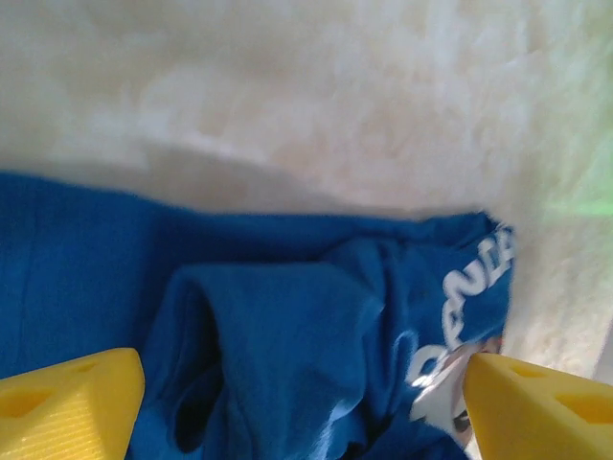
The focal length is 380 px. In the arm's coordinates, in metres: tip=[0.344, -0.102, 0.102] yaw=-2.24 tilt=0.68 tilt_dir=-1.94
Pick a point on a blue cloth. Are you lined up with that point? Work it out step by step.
Blue cloth: at (278, 328)
Where the gripper would land, going straight down: (227, 309)
Error right in the image ~ 0.015 m
Error up in the image ~ -0.010 m
Image right, in the arm's axes = (cos(yaw), sin(yaw)) = (cos(-2.24), sin(-2.24)) = (-0.620, -0.784)
Image up, in the arm's axes = (-sin(yaw), cos(yaw)) = (0.784, -0.620)
Move = error right * image right + error up * image up = 0.015 * (-0.620, -0.784) + (-0.010) * (0.784, -0.620) = (-0.017, -0.006) m
New position = tip + move = (0.344, -0.102) + (-0.017, -0.006) = (0.327, -0.108) m
Distance to move = sqrt((-0.017)**2 + (-0.006)**2) = 0.018 m
Lined up (within 0.02 m)? 0.018 < 0.02, so yes
